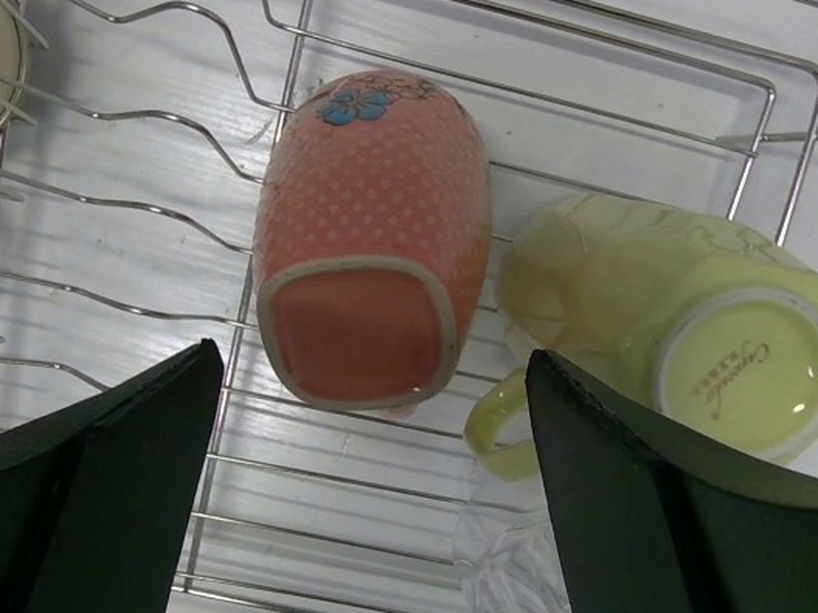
### Work out how far left or right the dish rack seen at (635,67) is from the claw. (Unit: centimeters) Count right as positive.
+11.0

### Do we move right or left to line up with the yellow-green mug seen at (511,463)?
right

### So if I just push forward from here, do I pass within 4cm of the orange-salmon mug seen at (373,230)? Write 1 for yes and 0 for no.
1

### Measured only along the gripper's pointing direction, how far away from the fingertips is the dish rack? (Unit: centimeters)
16.6

### What's the range from the camera to the yellow-green mug seen at (511,463)? (Unit: centimeters)
21.0

### How far in front of the tool tip does the orange-salmon mug seen at (373,230) sit along the gripper's axis, ignoring sideways offset? (Unit: centimeters)
2.1

